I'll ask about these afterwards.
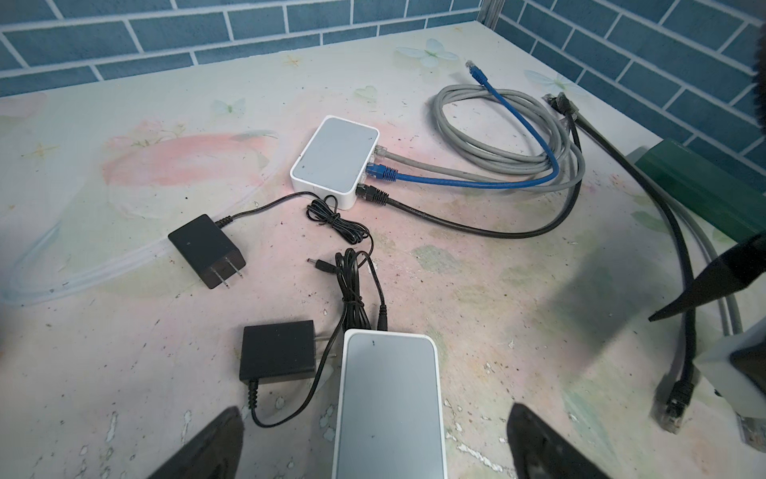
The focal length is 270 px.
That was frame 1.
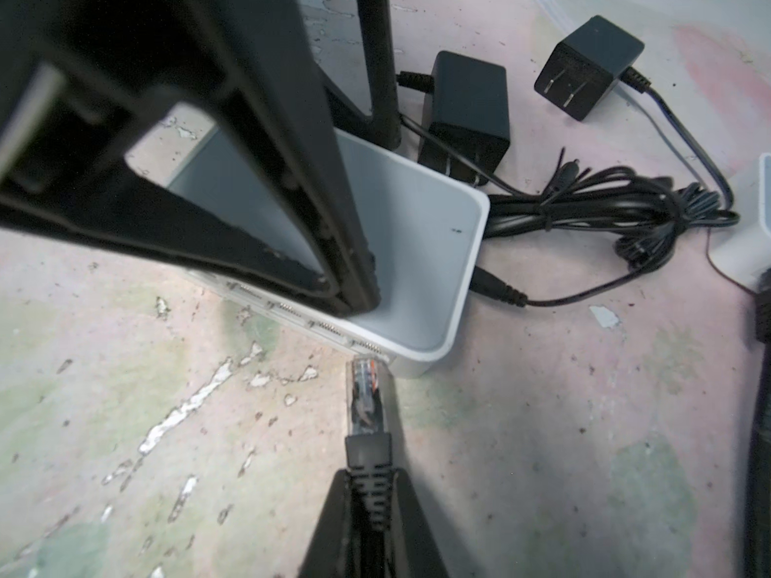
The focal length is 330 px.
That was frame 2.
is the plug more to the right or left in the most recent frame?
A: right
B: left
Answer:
A
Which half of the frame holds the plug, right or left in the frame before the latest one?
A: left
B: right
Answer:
A
